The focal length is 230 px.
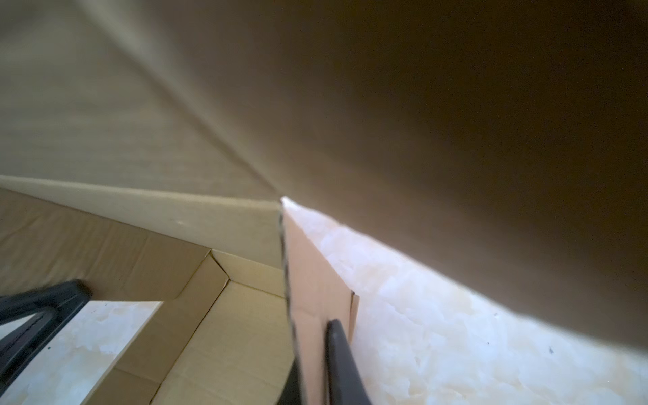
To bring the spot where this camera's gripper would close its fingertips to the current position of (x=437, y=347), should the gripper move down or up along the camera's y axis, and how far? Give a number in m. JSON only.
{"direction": "down", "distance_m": 0.064}

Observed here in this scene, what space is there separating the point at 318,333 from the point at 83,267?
14.8 centimetres

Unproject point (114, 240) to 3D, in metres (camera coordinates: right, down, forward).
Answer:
(-0.125, 0.021, 0.136)

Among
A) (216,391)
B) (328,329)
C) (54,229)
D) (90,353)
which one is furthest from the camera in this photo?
(90,353)

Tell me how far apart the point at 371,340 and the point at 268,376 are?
0.096 m

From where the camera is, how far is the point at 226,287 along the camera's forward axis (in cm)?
25.1

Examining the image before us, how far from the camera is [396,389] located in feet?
0.589

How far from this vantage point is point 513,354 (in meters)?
0.184

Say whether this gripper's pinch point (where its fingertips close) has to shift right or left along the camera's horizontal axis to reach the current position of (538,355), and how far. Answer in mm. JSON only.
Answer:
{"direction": "right", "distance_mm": 174}

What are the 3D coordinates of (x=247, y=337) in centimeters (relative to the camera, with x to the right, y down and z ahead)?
(-7.3, 12.2, 22.2)

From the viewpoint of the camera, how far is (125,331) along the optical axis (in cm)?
23.5

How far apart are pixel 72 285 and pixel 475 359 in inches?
11.10

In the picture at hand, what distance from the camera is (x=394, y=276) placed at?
0.234 m

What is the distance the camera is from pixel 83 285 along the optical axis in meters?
0.133

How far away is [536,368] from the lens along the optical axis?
0.177m

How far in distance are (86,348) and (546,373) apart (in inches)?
16.39

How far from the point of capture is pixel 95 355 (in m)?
0.224

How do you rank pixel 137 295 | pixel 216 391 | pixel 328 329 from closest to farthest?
pixel 328 329
pixel 137 295
pixel 216 391

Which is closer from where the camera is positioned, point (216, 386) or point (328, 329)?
point (328, 329)

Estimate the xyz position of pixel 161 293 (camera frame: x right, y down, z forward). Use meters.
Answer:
(-0.129, 0.067, 0.181)

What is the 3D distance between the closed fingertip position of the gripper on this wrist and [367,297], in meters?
0.143

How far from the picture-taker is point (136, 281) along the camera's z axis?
0.521ft

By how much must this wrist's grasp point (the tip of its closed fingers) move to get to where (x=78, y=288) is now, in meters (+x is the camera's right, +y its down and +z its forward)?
(-0.138, -0.005, 0.034)

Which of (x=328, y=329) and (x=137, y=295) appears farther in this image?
(x=137, y=295)

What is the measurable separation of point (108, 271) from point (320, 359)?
151mm

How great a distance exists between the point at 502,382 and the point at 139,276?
280 mm
